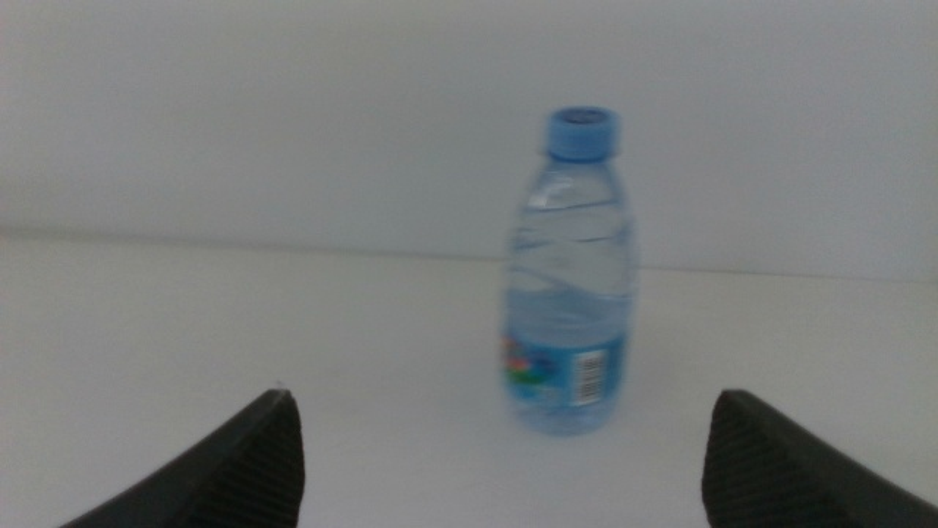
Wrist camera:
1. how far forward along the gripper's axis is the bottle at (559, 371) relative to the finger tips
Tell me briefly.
About 0.197m along the axis.
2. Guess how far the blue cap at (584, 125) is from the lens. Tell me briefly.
It's roughly 0.298m from the lens.
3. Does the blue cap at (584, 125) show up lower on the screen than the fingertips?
No.
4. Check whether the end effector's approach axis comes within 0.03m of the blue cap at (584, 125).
No.
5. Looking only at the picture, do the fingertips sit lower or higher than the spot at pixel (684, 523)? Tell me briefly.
The fingertips are higher in the picture.
